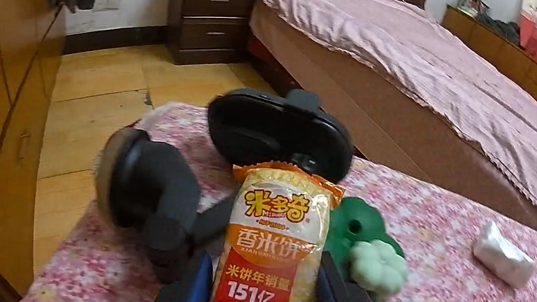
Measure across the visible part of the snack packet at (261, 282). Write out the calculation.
Physical size ≈ 3.6 cm
Endpoints: (216, 271), (314, 296)
Size in the image = √((314 − 216)² + (296 − 271)²) = 101 px
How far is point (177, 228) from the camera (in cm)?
13.5
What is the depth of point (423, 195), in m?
0.269
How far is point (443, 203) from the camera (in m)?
0.265
